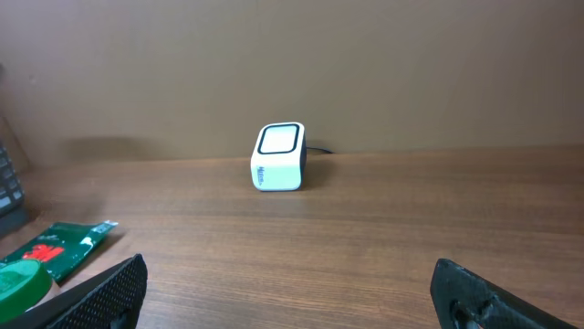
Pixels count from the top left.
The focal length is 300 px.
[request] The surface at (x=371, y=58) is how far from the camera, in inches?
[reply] Its depth is about 21.4 inches.
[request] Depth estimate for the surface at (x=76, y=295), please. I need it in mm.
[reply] Depth: 67 millimetres.
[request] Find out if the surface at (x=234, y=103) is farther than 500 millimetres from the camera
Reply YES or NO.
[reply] YES.
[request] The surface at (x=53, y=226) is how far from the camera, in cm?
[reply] 50.1 centimetres.
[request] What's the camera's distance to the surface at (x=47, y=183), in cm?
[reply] Depth: 75.3 centimetres.
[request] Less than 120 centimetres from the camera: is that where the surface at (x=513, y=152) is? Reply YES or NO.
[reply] YES.
